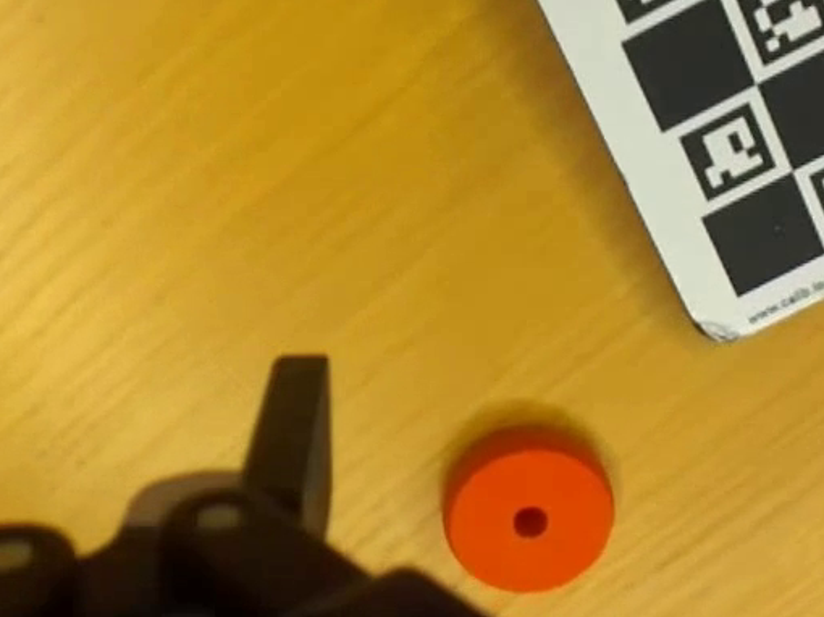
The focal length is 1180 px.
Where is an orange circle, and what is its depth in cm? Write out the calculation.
Position in the image: (530, 561)
Opposite edges: (528, 419), (528, 593)
Span in pixels = 593 - 419 = 174 px
Physical span ≈ 3.8 cm
Distance from the camera = focal length · physical span / span in pixels = 1180 · 3.8 / 174 = 25.8 cm
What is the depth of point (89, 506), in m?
0.26
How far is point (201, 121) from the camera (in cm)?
23.2
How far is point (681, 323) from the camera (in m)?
0.25
